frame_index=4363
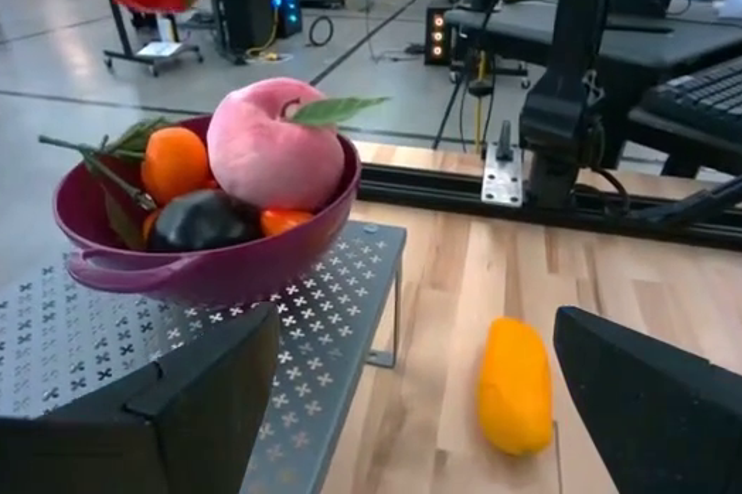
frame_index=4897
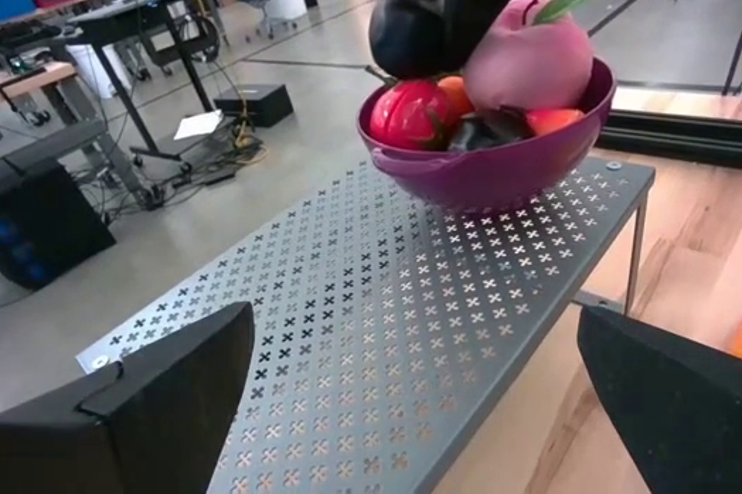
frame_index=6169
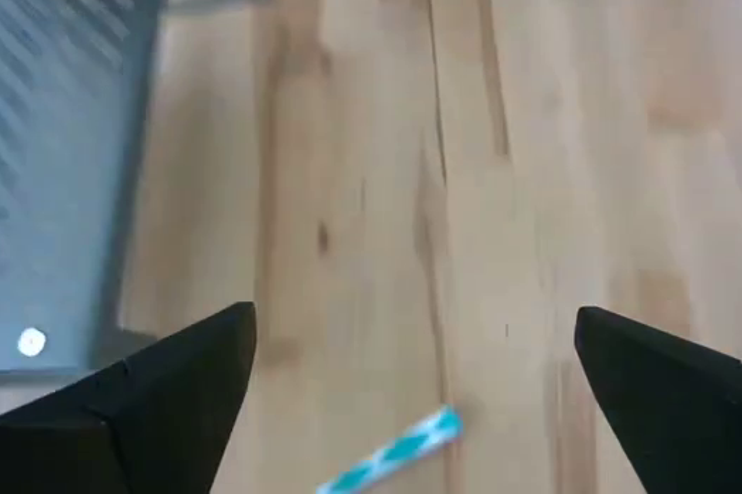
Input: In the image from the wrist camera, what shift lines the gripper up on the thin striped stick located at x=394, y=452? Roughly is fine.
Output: 0 cm to the left and 14 cm down, then it's aligned.
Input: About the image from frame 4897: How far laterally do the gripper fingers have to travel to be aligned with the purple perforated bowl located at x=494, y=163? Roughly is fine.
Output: 5 cm to the right, more or less.
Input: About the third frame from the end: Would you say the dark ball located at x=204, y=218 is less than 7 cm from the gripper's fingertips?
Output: No
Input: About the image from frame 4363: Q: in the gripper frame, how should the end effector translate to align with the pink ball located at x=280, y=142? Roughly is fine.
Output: Approximately 6 cm to the left and 3 cm up.
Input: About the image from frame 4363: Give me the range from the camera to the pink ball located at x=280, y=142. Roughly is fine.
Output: It's about 22 cm away.
